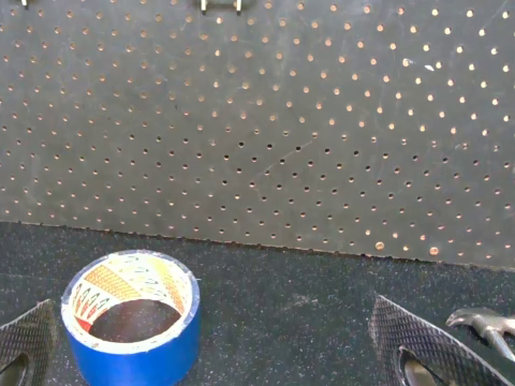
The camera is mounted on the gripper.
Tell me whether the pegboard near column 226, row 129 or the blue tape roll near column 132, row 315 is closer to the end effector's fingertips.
The blue tape roll.
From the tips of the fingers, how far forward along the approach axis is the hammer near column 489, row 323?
About 116 mm.
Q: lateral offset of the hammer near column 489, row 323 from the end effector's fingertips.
Right by 205 mm.
